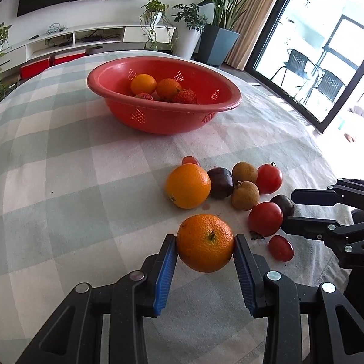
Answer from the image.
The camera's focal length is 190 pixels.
The mandarin seen at 205,242 width, in cm?

My estimate is 3.6 cm.

What's the distance from my viewpoint to the mandarin seen at 205,242, in cm?

Maybe 10.6 cm.

